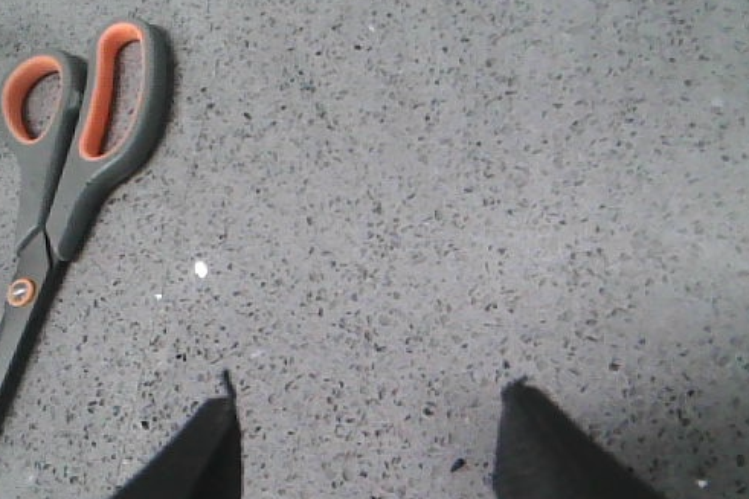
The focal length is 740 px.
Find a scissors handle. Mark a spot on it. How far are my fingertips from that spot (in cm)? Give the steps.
Where the fingertips would meet: pixel (379, 446), depth ≈ 11.7 cm
Scissors handle: pixel (96, 168), depth ≈ 28.7 cm
Forward = object depth − fingertip depth = 28.7 − 11.7 = 17.0 cm
Right of the fingertips ≈ -10.7 cm
Down from the fingertips ≈ -6.0 cm
Straight-line distance = √(forward² + right² + down²) = √(17.0² + (-10.7)² + (-6.0)²) = 21.0 cm
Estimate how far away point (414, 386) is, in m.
0.23
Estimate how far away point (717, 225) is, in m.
0.22
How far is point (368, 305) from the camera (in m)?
0.25
